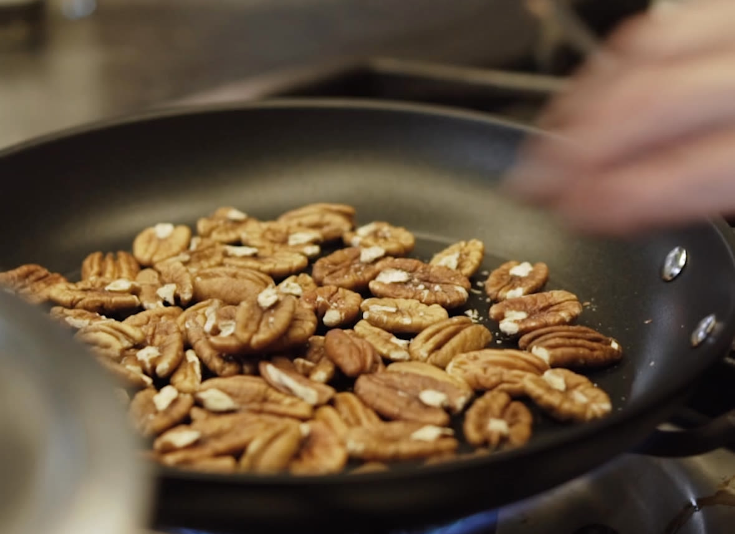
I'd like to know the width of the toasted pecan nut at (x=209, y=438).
about 14 millimeters
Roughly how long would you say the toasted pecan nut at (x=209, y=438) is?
about 32 millimeters
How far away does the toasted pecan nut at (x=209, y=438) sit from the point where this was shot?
about 361 millimeters
